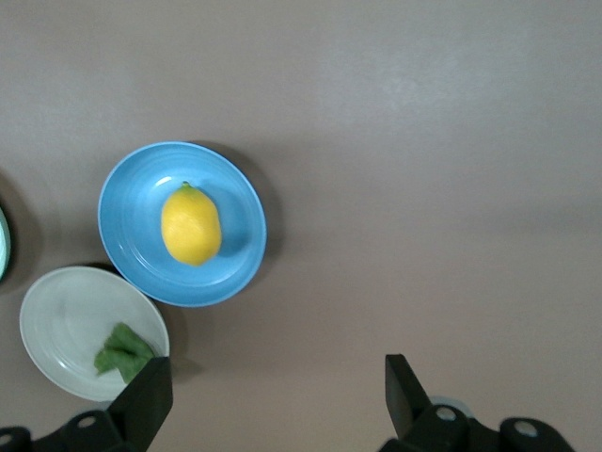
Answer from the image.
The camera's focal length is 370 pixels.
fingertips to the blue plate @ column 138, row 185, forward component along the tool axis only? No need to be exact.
Along where the gripper points, the separation between its tips and the blue plate @ column 138, row 185 is 265 mm.

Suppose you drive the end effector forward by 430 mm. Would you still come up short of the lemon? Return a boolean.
False

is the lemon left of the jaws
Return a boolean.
True

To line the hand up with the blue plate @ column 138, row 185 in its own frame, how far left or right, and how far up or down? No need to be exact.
The sideways and vertical offset from the gripper's axis to the blue plate @ column 138, row 185 is 176 mm to the left and 78 mm up.

